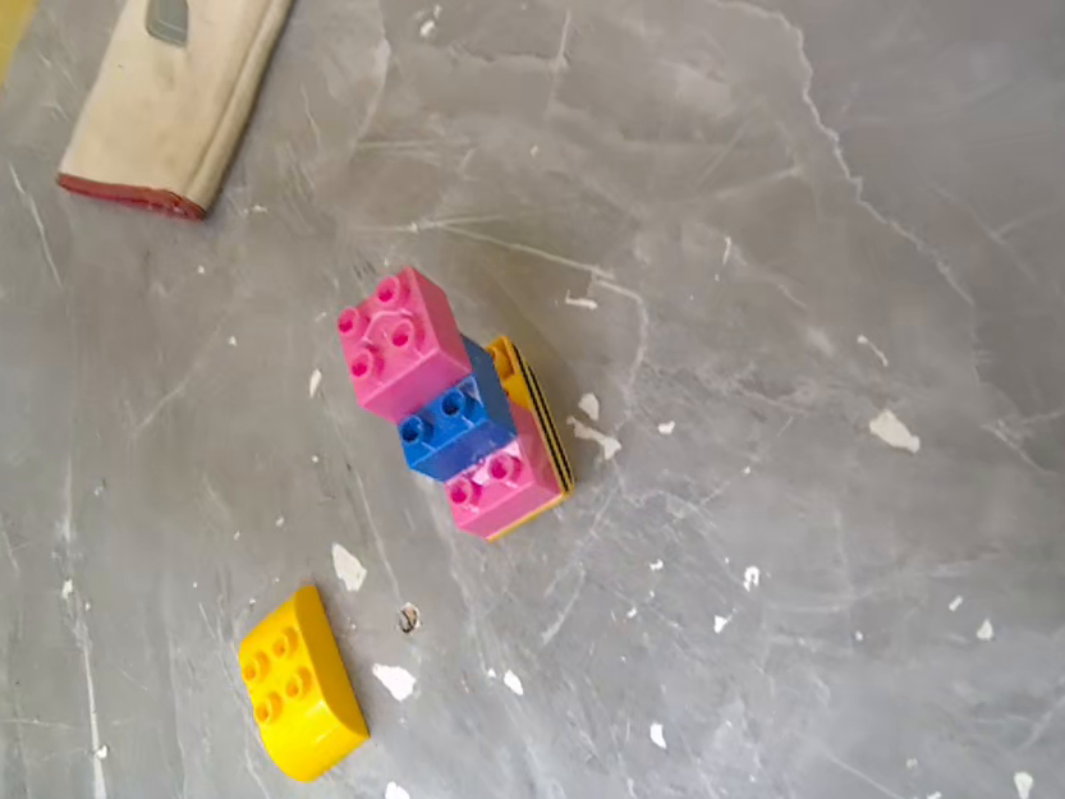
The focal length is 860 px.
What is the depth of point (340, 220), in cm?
40.3
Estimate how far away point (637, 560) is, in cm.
29.3
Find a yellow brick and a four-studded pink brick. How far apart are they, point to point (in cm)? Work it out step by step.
Yellow brick: pixel (304, 707), depth ≈ 32.3 cm
Four-studded pink brick: pixel (407, 361), depth ≈ 26.7 cm
Offset in the image plane ≈ 12.4 cm
Depth offset = 32.3 - 26.7 = 5.6 cm
Total distance = √(offset in the image plane² + depth offset²) = √(12.4² + 5.6²) = 13.6 cm
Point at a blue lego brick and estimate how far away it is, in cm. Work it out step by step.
Pixel: (458, 430)
Opposite edges: (422, 473), (498, 377)
Span in the image = √((498 - 422)² + (473 - 377)²) = 122 px
Real span ≈ 3.9 cm
Distance = focal length · real span / span in the image = 860 · 3.9 / 122 = 27.5 cm
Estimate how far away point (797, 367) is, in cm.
28.4
